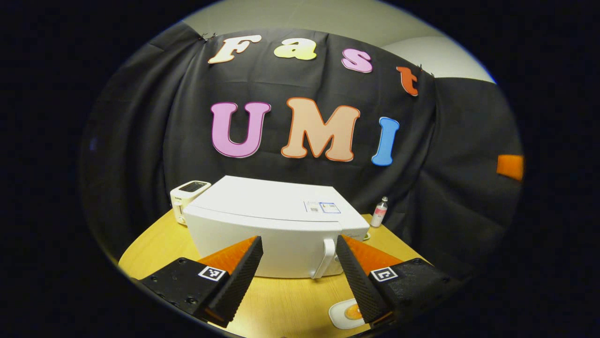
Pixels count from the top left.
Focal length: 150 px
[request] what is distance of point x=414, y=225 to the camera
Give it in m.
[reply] 0.736m.
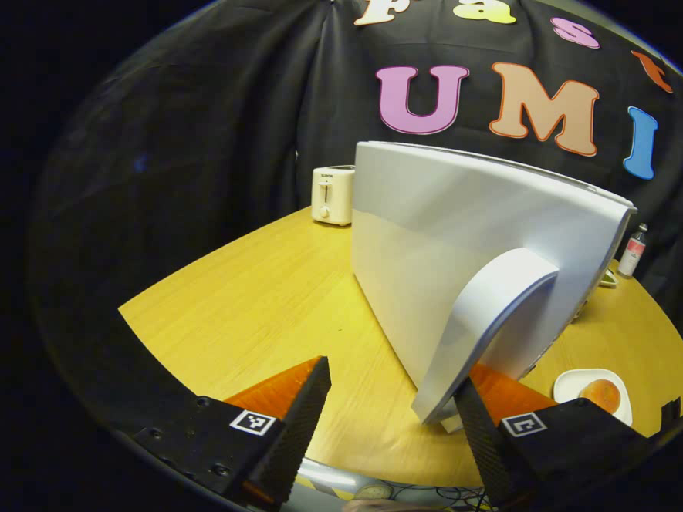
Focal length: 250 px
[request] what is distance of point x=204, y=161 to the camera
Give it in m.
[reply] 0.584m.
